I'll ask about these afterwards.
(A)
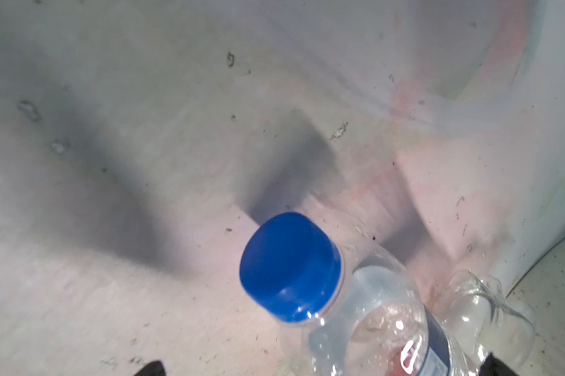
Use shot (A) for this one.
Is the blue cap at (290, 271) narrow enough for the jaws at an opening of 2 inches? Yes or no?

yes

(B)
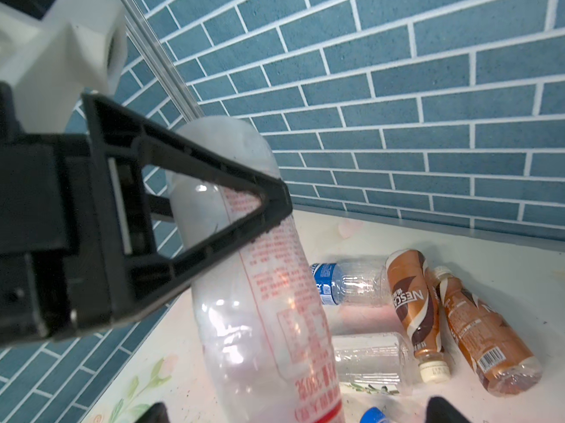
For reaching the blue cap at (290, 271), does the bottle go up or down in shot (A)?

up

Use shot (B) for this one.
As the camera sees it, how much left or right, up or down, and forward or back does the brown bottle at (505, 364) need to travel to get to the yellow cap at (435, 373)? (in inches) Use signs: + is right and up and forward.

[-1.8, -1.2, 2.1]

